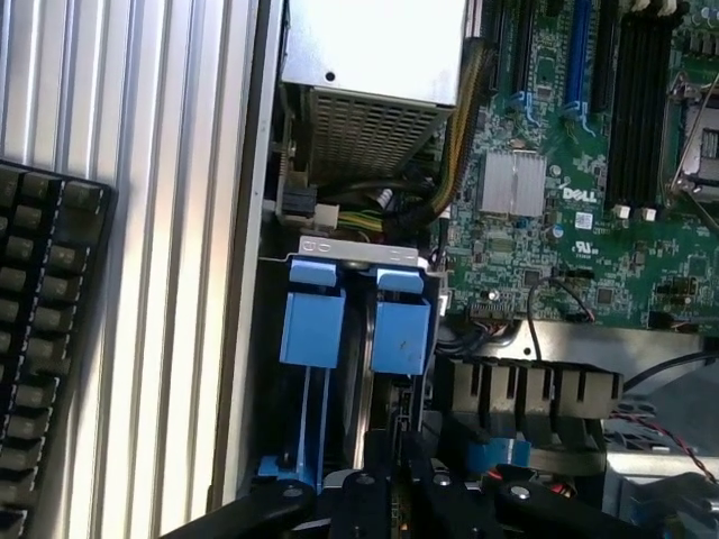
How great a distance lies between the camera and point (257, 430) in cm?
19.5

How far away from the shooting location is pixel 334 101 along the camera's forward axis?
16.0 centimetres

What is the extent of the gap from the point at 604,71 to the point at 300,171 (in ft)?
0.836

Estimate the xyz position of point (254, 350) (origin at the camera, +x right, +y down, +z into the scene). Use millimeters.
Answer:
(-37, 27, 155)

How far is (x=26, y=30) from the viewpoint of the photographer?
291mm

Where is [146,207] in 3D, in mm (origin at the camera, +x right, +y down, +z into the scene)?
(-146, -46, 302)

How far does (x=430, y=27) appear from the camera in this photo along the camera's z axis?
0.154 metres

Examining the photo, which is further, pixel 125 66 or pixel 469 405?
pixel 125 66

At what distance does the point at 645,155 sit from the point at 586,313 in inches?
4.94

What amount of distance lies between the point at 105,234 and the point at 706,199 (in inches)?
16.42

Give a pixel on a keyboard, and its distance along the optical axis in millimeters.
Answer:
(45, 338), 265 millimeters

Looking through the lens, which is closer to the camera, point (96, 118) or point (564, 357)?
point (96, 118)

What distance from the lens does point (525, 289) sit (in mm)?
310

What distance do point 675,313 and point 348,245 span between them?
0.290m

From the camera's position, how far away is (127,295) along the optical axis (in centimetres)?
30.1

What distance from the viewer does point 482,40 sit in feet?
0.742

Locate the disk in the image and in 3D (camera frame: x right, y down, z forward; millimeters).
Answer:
(366, 358), at (3, 33, 173)

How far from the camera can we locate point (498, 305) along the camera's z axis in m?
0.307

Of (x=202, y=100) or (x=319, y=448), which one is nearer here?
(x=319, y=448)
